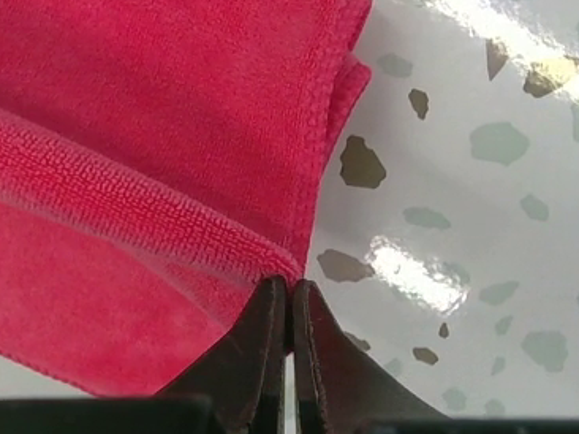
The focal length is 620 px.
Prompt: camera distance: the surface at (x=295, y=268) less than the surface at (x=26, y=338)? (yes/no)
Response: Yes

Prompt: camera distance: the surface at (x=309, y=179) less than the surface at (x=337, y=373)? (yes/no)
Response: No

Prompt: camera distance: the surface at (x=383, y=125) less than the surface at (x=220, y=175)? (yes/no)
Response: No

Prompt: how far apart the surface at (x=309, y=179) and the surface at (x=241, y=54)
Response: 4.5 cm

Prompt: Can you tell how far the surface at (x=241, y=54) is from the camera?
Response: 18.8 cm

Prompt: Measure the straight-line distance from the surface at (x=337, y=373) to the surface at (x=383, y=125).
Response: 13.6 cm

